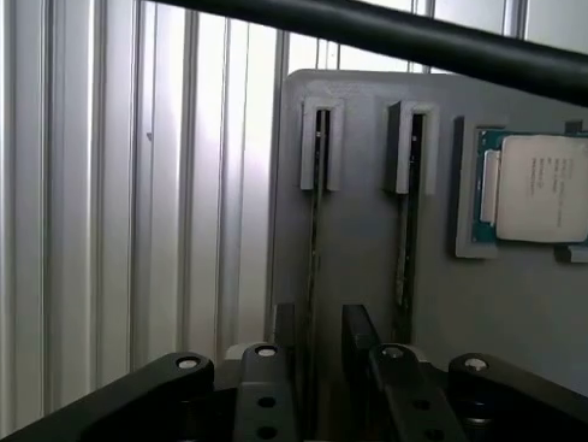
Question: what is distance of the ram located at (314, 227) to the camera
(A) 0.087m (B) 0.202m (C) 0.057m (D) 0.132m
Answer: B

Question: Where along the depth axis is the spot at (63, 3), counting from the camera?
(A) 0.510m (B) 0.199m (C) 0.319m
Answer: B

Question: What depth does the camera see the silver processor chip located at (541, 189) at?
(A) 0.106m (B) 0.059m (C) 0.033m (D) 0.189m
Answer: D

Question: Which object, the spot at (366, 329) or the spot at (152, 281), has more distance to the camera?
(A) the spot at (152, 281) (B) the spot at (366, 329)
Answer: A

